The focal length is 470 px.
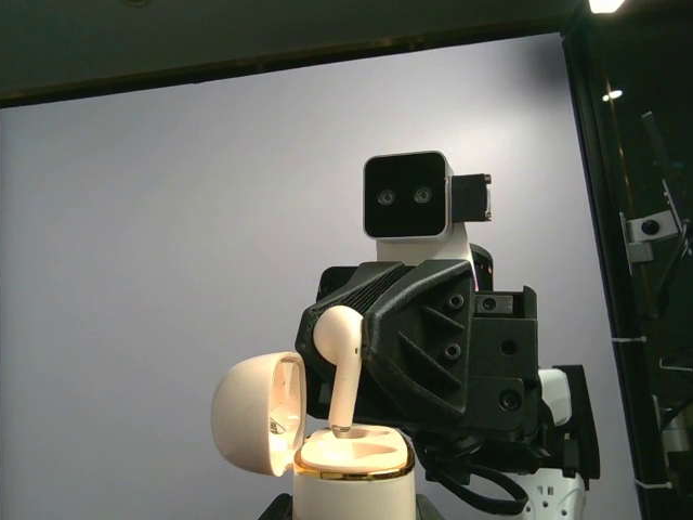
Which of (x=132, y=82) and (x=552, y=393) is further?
(x=132, y=82)

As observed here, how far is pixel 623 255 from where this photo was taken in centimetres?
69.6

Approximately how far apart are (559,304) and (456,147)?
0.965 feet

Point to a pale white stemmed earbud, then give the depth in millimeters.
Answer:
(337, 345), 120 millimeters

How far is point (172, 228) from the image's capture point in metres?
0.792

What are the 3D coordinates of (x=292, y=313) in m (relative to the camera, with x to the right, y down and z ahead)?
(-0.084, 0.085, 0.747)

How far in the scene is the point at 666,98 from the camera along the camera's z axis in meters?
2.336

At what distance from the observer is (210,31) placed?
218.0 centimetres

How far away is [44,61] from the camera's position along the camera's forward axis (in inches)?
89.13

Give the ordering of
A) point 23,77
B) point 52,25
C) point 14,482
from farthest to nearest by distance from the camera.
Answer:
point 23,77 > point 52,25 > point 14,482

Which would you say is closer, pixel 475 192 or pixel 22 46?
pixel 475 192

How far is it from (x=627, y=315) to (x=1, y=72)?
2.837 meters

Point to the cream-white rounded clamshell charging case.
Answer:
[353, 467]

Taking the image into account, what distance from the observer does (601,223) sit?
0.712 metres

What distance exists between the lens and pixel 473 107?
30.28 inches

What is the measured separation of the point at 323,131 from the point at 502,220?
0.327 meters

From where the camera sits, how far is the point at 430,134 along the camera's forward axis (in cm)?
76.9

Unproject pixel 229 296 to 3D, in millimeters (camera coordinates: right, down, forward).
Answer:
(-189, 59, 762)

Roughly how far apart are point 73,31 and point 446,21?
1709 millimetres
